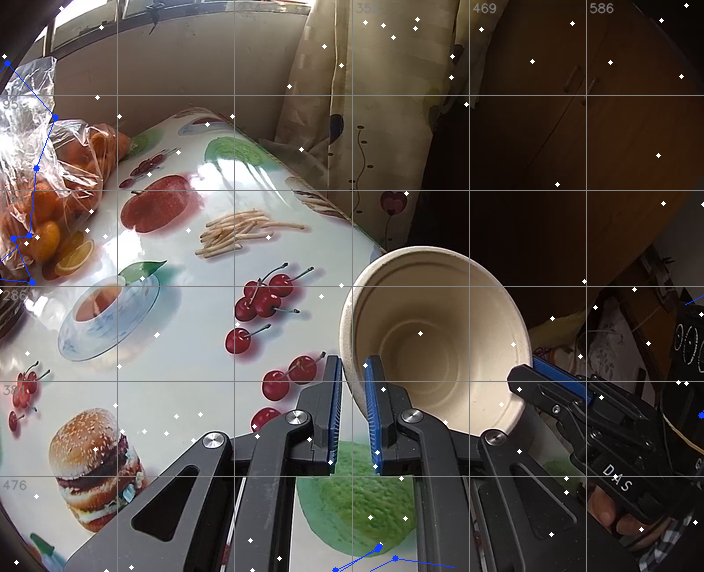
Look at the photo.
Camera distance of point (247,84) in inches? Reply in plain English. The camera is separated from point (247,84) by 14.8 inches.
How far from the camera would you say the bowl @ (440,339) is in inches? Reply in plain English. The scene depth at the bowl @ (440,339) is 7.4 inches.
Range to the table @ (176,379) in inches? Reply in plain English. The camera sees the table @ (176,379) at a depth of 5.5 inches.
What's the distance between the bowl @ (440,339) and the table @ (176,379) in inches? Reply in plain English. As the crow flies, the bowl @ (440,339) to the table @ (176,379) is 7.3 inches.
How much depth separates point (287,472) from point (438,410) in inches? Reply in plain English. Measured from the camera, point (438,410) sits behind point (287,472) by 4.1 inches.
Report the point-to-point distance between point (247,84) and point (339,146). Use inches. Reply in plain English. Between point (247,84) and point (339,146), the distance is 10.8 inches.
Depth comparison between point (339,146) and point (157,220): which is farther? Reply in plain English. Of point (339,146) and point (157,220), the one farther from the camera is point (339,146).
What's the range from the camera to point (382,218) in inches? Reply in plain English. The depth of point (382,218) is 16.3 inches.
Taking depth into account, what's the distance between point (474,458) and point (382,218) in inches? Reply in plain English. From point (474,458) to point (382,218) it is 15.3 inches.
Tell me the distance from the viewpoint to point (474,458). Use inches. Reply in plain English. Point (474,458) is at a depth of 2.5 inches.
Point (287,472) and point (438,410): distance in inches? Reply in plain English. The 3D distance between point (287,472) and point (438,410) comes to 5.3 inches.
